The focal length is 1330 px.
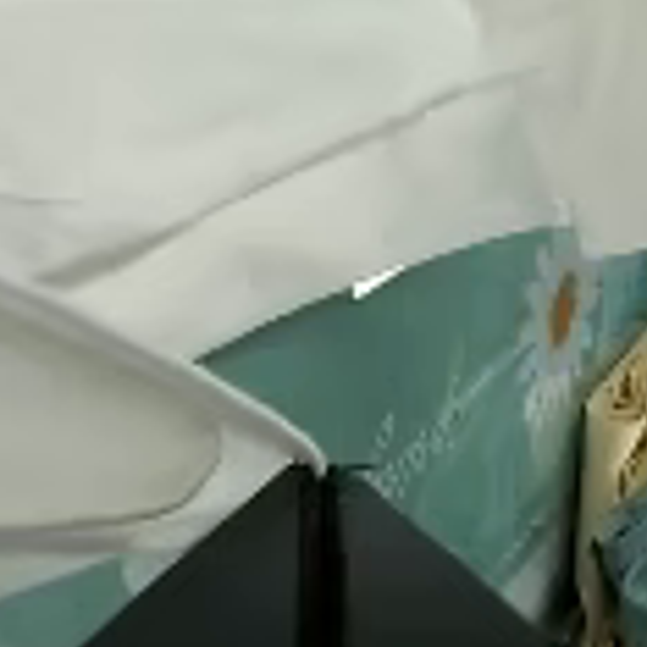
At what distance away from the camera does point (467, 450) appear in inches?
22.83

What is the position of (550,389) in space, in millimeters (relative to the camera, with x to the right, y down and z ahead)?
(113, 33, 663)

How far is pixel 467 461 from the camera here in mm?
582

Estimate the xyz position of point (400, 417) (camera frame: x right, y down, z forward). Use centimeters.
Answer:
(3.0, 3.6, 51.1)

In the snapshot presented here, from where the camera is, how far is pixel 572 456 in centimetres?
71.4

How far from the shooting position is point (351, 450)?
0.480m

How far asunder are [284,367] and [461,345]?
144 mm

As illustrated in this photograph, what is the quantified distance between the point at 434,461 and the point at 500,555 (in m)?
0.115

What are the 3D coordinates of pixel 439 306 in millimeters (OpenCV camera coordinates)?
(46, -7, 527)

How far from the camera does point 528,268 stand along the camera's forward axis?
603mm

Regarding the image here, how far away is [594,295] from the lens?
69.8 cm

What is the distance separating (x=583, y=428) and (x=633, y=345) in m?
0.082

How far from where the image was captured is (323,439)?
1.511ft

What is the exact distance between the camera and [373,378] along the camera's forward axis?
1.593ft

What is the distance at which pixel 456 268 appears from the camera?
534mm
